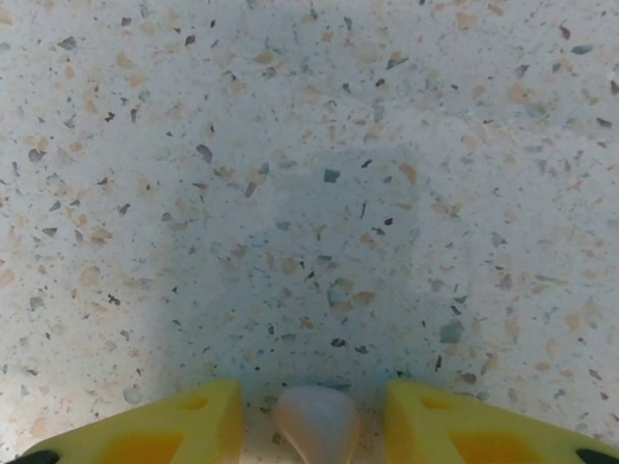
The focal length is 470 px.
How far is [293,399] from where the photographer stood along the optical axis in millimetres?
91

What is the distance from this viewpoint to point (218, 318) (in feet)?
0.313

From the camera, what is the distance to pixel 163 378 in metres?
0.097

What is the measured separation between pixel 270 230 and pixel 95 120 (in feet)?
0.139

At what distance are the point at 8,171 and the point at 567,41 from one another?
4.50 inches

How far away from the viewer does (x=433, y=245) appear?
92 millimetres

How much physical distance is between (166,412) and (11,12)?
0.086 metres

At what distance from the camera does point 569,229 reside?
0.294 feet

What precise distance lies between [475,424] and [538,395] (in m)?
0.029

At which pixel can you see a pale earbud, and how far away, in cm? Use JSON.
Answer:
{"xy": [318, 432], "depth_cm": 8.7}

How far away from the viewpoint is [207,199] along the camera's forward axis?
0.094 metres

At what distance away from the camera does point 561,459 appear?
6.1 cm

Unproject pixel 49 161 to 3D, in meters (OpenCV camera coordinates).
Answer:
(-0.054, -0.015, 0.096)

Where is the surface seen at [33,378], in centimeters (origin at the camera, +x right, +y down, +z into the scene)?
(-5.9, 3.2, 9.9)

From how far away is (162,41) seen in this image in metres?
0.092
